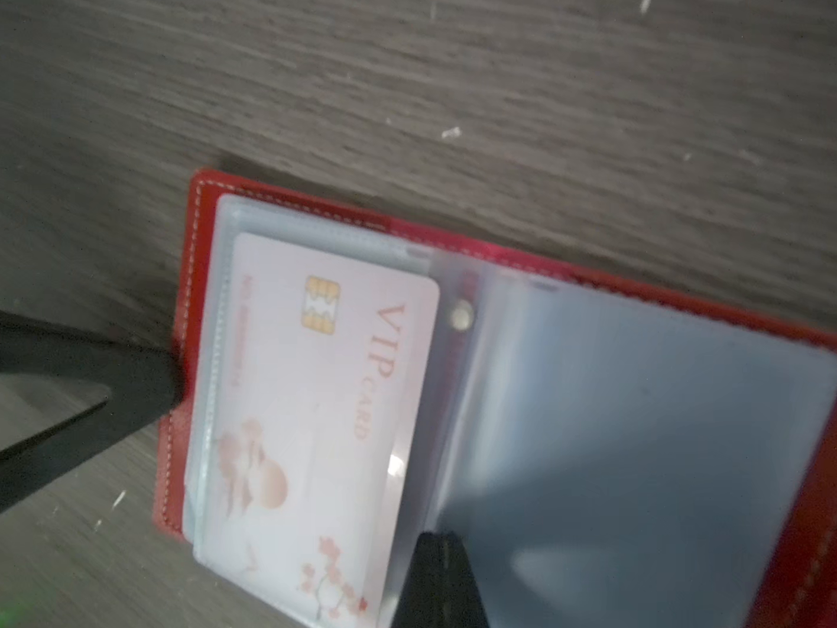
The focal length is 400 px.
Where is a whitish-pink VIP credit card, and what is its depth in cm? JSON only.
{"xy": [324, 410], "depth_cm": 9.1}
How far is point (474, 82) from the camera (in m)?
0.09
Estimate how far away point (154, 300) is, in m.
0.13
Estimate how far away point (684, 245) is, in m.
0.08
